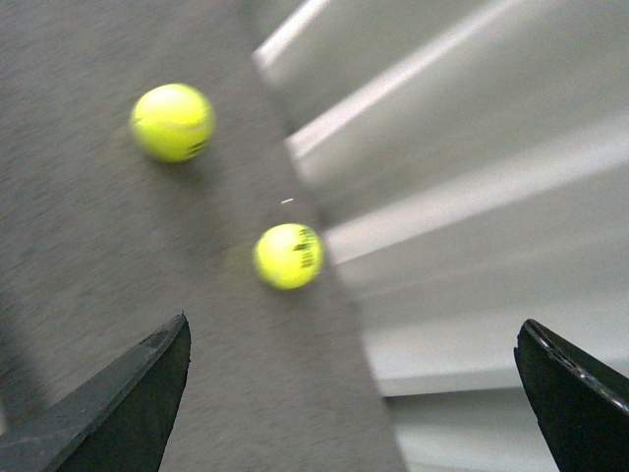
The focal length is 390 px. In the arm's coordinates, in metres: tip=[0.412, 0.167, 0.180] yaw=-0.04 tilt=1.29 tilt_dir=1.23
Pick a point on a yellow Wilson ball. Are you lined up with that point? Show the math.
Yellow Wilson ball: pixel (289, 251)
Spot straight below the gripper: (23, 445)
Error right in the picture ≈ 0.149 m
Error up in the picture ≈ 0.195 m
Picture right, in the arm's axes = (cos(yaw), sin(yaw)) = (cos(-0.04), sin(-0.04)) = (0.999, -0.040)
Picture up, in the arm's axes = (-sin(yaw), cos(yaw)) = (0.040, 0.999)
Move = error right · picture right + error up · picture up = 0.149 · (0.999, -0.040) + 0.195 · (0.040, 0.999) = (0.157, 0.189) m
Goal = tip + move = (0.412, 0.167) + (0.157, 0.189) = (0.569, 0.356) m
Length of the move = √(0.157² + 0.189²) = 0.246 m
Lined up (within 0.02 m)? 0.246 ≥ 0.02, so no
